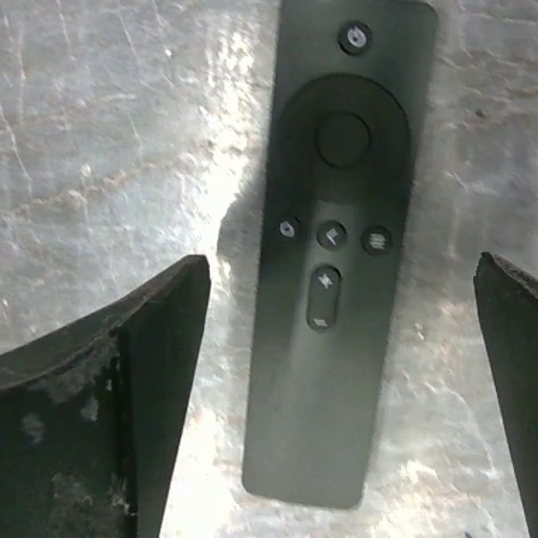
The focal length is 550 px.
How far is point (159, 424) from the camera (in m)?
0.11
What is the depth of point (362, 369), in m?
0.15
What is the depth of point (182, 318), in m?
0.13
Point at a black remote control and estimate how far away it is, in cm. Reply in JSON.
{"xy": [355, 52], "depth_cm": 13.0}
